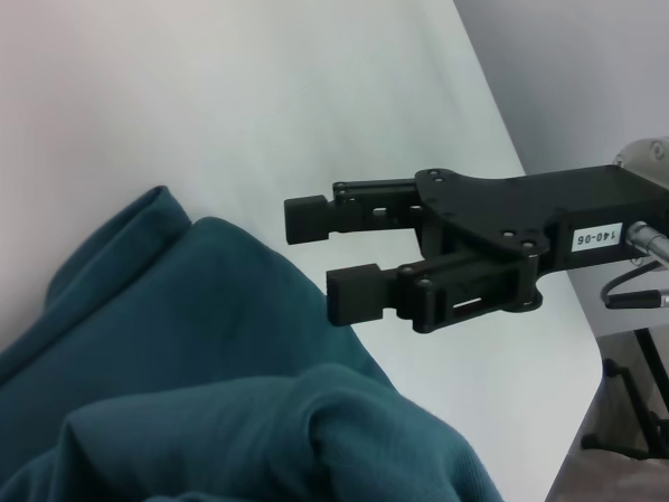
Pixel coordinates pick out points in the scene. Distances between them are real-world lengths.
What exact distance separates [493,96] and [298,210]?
41.3 cm

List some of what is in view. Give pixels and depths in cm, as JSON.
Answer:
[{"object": "shirt", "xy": [208, 350], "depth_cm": 30.3}]

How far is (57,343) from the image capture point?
0.819 ft

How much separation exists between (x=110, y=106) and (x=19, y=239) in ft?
0.265

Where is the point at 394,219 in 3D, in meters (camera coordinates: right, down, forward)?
(0.026, -0.014, 0.300)

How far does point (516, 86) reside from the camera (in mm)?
634

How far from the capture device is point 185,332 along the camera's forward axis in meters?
0.295

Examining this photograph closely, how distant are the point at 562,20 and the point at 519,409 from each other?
0.330m

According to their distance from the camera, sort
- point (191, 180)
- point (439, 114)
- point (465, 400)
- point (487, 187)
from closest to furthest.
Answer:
point (487, 187) → point (191, 180) → point (465, 400) → point (439, 114)

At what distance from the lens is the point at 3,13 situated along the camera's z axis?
0.289 meters

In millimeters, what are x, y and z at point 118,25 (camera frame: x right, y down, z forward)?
(-104, -109, 332)

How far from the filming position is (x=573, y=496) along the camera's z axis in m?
1.155

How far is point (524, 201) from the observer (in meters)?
0.270

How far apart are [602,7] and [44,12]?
0.446 metres

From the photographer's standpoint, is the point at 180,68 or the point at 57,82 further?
the point at 180,68

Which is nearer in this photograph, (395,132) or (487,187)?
(487,187)

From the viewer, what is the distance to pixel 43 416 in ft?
0.777

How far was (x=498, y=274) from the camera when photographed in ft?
0.769
